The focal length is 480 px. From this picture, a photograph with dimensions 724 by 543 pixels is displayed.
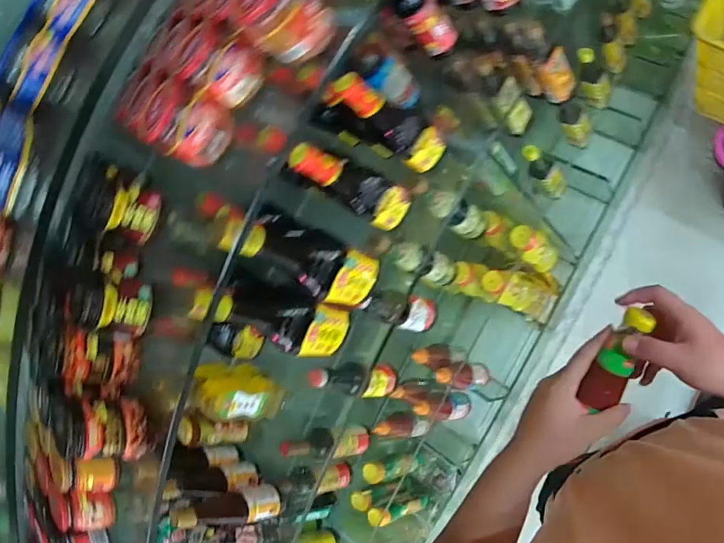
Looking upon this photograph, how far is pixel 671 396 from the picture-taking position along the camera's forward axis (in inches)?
50.00

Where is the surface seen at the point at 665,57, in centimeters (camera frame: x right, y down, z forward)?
(89.4, -70.2, 116.0)

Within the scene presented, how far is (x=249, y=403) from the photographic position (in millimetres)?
744

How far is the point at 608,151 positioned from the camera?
1426 mm

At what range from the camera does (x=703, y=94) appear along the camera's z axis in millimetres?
837

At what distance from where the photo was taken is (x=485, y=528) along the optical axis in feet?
1.404

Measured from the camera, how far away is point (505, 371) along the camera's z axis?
49.82 inches

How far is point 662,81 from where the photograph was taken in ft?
3.998

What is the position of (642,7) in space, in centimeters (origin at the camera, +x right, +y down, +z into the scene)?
(76.8, -82.4, 108.5)

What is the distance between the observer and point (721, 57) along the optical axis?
0.683 meters

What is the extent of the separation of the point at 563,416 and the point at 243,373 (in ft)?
1.805

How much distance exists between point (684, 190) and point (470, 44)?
105.2cm

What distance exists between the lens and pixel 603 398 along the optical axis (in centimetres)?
41.9

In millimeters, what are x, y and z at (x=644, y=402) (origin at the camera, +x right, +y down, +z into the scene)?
(930, 449, 1355)
